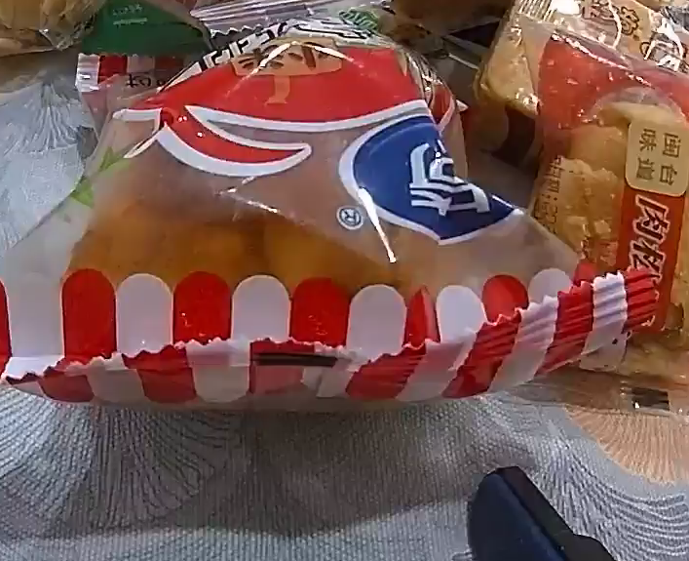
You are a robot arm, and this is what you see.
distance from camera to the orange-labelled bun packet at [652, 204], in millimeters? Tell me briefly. Roughly 111 millimetres from the viewpoint.
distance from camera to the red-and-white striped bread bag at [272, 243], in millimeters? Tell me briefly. Roughly 77 millimetres from the viewpoint.
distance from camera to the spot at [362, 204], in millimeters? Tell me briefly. Roughly 81 millimetres from the viewpoint.
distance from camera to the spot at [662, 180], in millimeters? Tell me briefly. Roughly 111 millimetres from the viewpoint.
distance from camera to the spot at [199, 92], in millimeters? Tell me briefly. Roughly 85 millimetres from the viewpoint.
